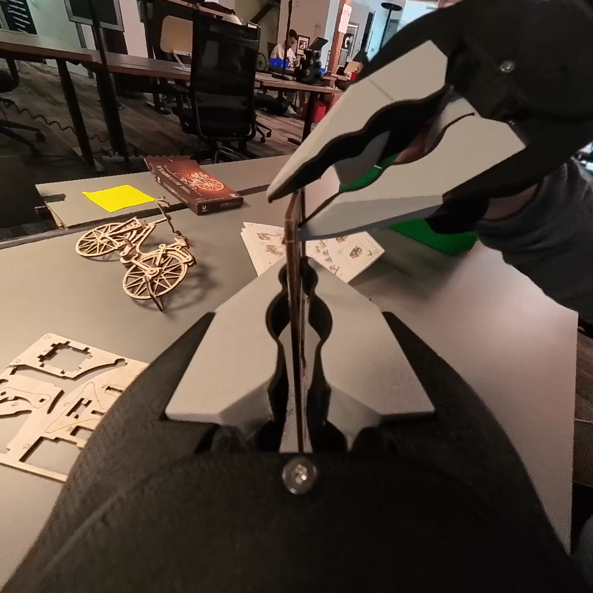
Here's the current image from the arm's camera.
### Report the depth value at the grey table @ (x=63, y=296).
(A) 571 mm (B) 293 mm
B

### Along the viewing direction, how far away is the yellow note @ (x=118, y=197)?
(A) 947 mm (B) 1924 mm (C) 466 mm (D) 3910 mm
C

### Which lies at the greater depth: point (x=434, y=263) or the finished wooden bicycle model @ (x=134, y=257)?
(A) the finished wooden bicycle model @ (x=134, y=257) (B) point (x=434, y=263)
B

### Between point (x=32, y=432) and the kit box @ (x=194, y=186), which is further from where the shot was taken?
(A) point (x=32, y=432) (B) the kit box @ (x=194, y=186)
B

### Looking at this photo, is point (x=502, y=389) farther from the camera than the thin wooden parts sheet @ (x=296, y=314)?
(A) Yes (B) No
A

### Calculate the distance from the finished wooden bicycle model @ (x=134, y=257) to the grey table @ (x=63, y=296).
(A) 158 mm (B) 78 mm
B

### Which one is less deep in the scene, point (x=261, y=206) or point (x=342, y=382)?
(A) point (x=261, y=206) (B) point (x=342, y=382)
B

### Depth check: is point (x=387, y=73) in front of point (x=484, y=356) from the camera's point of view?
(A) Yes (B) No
A

